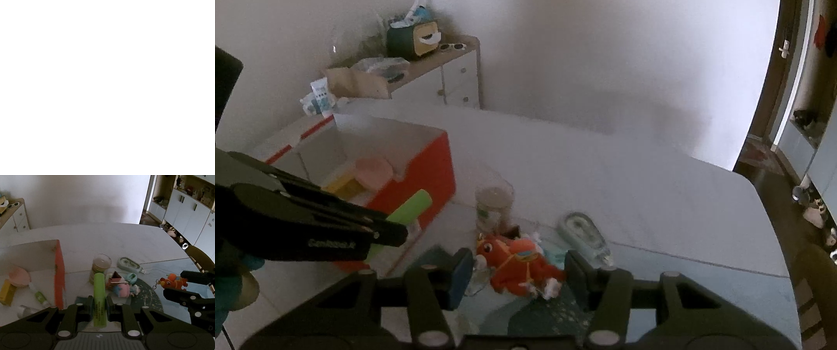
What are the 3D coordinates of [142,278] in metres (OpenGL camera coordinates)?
(0.110, -0.049, -0.362)

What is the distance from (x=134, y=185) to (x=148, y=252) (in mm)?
969

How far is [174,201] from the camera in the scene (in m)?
1.941

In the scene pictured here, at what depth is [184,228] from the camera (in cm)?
187.0

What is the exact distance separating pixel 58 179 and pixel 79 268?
947mm

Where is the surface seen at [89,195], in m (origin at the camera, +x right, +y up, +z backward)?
(-0.167, 0.651, -1.007)

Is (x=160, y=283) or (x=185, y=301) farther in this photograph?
(x=160, y=283)

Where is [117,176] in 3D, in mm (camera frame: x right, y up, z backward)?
(111, 836, -923)

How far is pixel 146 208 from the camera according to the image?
2838 millimetres

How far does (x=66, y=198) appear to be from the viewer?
0.961 m

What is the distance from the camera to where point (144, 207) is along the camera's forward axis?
2.872 metres

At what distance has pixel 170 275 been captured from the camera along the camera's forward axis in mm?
161

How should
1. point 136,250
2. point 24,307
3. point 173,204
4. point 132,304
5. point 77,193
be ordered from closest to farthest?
point 24,307, point 132,304, point 136,250, point 77,193, point 173,204

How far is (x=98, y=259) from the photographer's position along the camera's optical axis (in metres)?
0.279

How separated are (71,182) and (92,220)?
48.1 centimetres

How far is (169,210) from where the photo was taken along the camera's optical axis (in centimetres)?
215.5

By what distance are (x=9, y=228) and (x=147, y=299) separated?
89.1cm

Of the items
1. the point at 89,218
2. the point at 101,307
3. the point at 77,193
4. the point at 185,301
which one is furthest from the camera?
the point at 89,218

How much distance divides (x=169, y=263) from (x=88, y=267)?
1.024ft

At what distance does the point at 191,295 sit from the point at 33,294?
0.339m

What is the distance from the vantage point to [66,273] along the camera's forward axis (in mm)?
336

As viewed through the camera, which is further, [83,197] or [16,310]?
[83,197]

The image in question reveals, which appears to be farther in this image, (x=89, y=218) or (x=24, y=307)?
(x=89, y=218)
